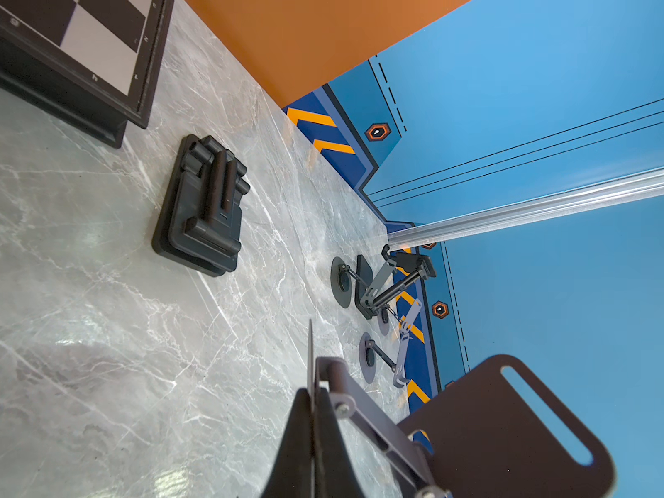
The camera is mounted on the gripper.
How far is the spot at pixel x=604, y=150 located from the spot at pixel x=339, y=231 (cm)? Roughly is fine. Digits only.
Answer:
55
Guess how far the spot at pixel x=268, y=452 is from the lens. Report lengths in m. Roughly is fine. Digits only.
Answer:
0.28
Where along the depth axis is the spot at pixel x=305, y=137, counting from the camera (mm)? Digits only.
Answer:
487
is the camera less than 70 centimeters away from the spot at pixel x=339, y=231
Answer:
yes
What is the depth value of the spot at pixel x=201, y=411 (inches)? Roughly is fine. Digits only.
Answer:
9
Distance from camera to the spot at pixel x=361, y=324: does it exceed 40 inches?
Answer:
no
